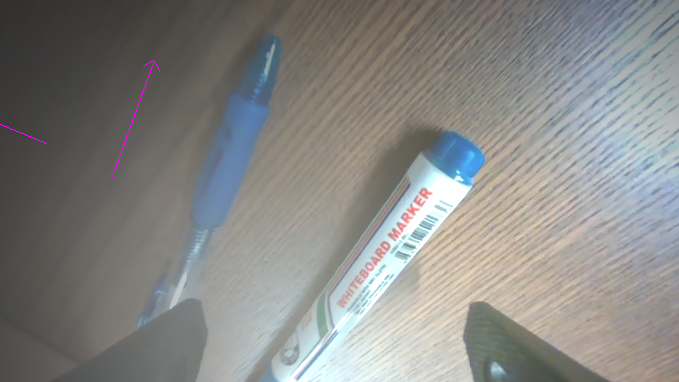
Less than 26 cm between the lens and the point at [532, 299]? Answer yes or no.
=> Yes.
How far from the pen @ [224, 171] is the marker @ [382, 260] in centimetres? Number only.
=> 5.0
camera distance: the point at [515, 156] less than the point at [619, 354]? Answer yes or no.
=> Yes.
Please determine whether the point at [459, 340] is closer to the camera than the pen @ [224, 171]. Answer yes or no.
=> No.
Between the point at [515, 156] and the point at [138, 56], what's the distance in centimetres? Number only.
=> 11.0
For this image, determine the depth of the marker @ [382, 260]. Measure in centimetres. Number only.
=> 9.5
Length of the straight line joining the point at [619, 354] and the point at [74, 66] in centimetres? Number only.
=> 19.6
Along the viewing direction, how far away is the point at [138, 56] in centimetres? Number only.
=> 9.8
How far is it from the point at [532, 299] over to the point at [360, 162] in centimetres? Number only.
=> 7.2
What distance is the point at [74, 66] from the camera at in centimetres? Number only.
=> 10.1
